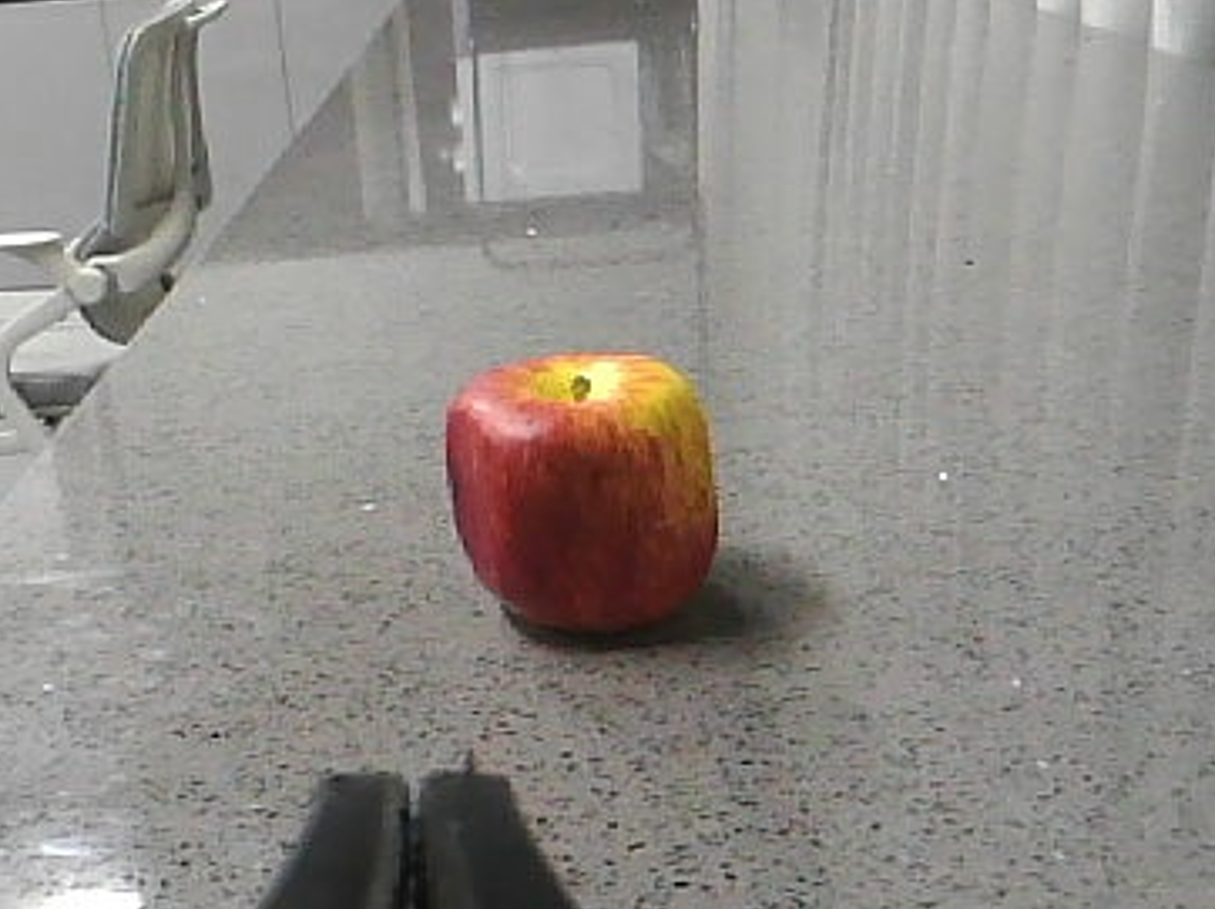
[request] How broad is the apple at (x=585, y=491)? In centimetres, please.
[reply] 6.8 centimetres
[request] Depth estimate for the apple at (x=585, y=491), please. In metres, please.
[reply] 0.410 metres
